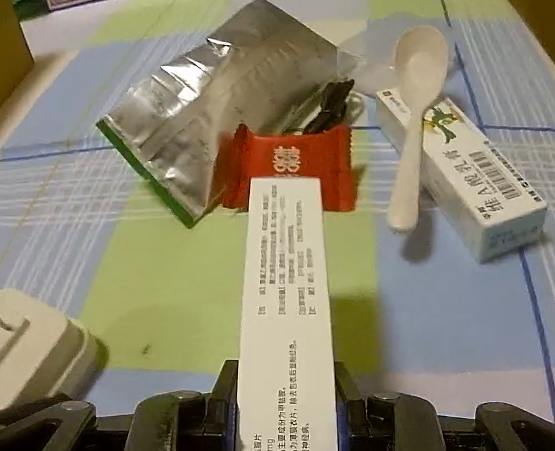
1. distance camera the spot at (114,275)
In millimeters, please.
259 mm.
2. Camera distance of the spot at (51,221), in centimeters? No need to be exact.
30 cm.
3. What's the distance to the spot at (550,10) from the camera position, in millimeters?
648 mm.
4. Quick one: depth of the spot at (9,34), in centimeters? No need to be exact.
42 cm.
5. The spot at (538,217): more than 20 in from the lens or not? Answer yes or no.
No.
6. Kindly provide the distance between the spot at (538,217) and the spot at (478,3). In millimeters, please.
323 mm.
